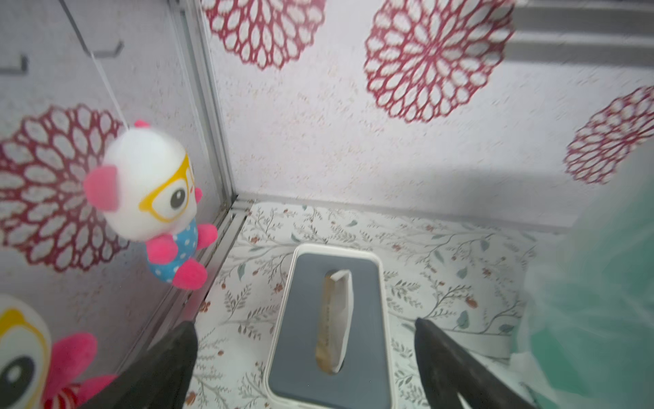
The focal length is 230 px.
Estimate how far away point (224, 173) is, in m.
0.494
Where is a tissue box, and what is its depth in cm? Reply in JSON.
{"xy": [298, 385], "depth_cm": 20.7}
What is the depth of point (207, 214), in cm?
46.0
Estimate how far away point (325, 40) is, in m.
0.352
